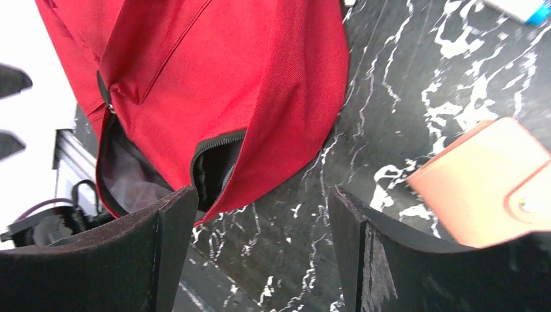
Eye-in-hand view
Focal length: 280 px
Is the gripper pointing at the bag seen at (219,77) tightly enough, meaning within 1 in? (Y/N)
N
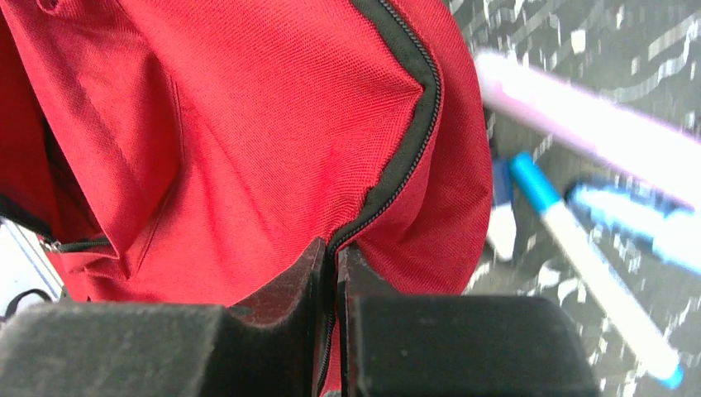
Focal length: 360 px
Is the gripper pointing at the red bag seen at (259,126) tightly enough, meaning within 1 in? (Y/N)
N
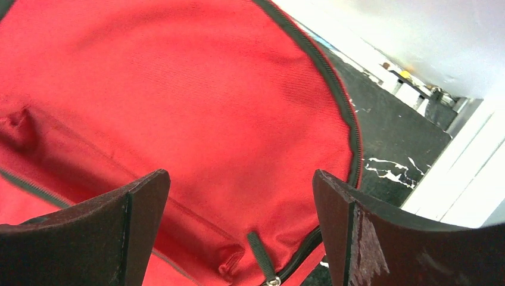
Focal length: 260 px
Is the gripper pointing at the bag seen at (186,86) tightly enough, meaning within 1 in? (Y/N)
N
